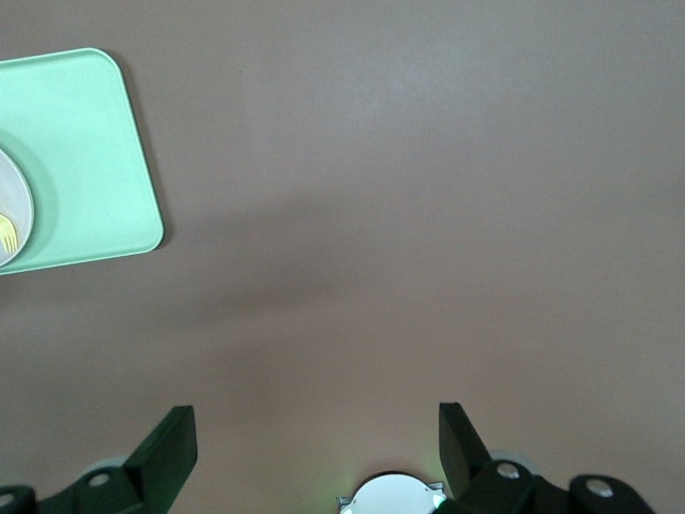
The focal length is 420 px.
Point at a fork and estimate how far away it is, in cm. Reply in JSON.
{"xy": [8, 232], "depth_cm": 56.5}
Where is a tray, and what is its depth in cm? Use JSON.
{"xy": [67, 123], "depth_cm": 53.7}
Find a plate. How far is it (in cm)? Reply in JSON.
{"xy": [15, 193], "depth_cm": 55.8}
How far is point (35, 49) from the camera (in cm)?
51.5
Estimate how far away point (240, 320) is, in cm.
62.1
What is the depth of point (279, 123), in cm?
54.5
